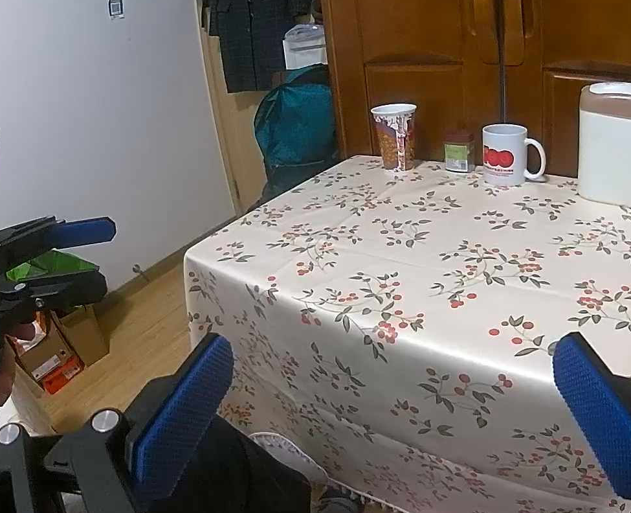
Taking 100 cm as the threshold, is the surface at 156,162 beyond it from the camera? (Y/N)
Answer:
Y
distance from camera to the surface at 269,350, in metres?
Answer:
Approximately 0.58 m.
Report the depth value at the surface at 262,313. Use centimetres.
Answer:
Roughly 54 cm from the viewpoint.
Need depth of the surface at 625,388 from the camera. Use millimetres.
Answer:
About 69 mm.
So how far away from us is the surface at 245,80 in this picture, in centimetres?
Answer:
The surface at 245,80 sits about 174 cm away.
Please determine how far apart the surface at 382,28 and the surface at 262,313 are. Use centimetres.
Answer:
About 62 cm apart.
